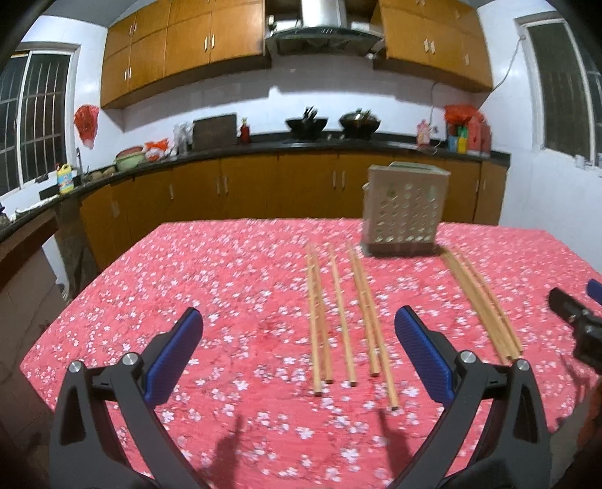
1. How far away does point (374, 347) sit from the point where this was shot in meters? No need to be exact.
The depth is 0.2m.
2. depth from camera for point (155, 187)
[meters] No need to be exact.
Depth: 1.4m.
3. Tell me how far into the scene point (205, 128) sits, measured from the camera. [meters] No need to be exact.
Depth: 1.7m.
